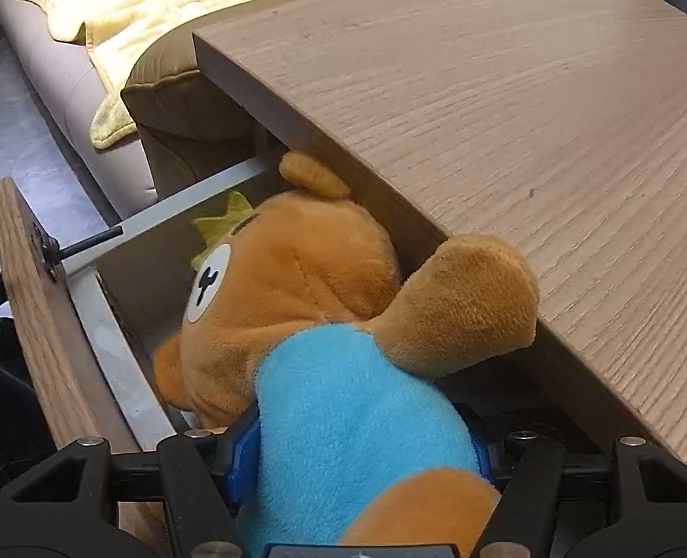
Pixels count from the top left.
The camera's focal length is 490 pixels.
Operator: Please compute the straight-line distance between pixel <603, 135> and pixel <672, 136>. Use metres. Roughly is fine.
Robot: 0.05 metres
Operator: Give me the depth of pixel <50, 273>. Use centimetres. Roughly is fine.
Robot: 20 centimetres
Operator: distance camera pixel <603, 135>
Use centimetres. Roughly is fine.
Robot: 19 centimetres
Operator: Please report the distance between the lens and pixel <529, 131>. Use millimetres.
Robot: 190 millimetres
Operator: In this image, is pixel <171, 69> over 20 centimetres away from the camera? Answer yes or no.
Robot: yes
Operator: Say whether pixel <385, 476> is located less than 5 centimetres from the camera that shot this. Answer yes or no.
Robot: no
